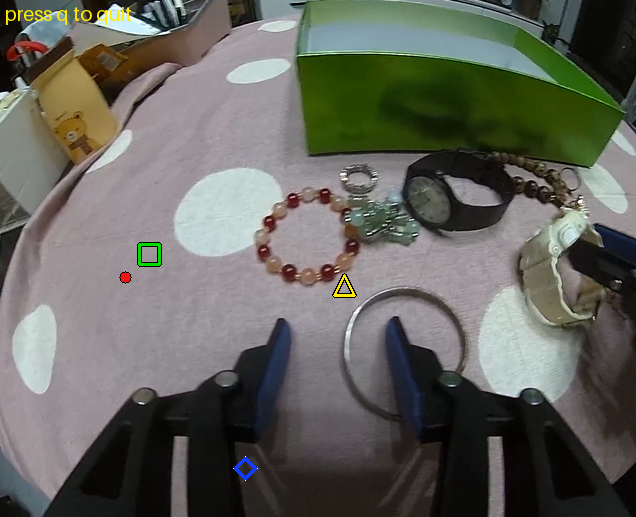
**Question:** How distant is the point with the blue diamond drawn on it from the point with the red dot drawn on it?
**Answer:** 5.1 in.

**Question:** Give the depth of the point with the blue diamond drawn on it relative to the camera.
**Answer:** 3.9 in.

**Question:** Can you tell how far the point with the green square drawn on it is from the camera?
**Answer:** 6.2 in.

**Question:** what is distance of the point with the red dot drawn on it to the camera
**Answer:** 5.9 in.

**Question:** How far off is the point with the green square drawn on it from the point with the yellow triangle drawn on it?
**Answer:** 4.7 in.

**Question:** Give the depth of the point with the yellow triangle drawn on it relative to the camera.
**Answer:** 5.5 in.

